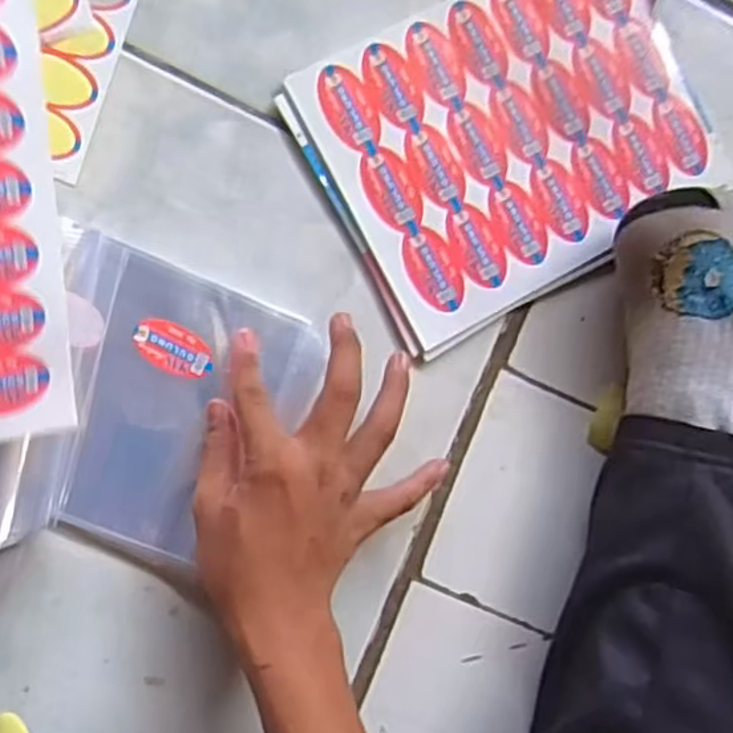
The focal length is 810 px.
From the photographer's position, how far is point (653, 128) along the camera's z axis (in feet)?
1.794

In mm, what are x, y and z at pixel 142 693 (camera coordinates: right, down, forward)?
(-125, 185, 430)

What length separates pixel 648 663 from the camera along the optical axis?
1.414ft

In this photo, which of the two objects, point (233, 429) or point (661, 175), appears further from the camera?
point (661, 175)

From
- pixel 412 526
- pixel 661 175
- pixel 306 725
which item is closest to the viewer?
pixel 306 725

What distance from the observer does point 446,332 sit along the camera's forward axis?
19.33 inches

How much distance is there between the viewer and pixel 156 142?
18.07 inches

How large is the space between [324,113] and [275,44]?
4.9 cm

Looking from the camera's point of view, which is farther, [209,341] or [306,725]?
[209,341]

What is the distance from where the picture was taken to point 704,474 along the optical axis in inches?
17.94

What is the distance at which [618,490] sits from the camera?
0.473 meters

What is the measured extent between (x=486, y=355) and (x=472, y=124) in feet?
0.450

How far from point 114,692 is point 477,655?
21.4cm

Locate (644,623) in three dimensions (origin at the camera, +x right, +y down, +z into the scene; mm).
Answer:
(141, 134, 441)

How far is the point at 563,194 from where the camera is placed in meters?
0.522

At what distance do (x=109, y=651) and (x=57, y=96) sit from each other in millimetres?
311

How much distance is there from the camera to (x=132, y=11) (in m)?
0.460

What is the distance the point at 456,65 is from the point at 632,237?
0.472 feet

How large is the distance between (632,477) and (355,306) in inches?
7.04

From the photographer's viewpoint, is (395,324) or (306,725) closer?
(306,725)

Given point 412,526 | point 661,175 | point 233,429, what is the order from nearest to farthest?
1. point 233,429
2. point 412,526
3. point 661,175

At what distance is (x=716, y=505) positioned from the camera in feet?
1.474

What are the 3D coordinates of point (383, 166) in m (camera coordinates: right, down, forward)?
(0.007, -0.115, 0.488)
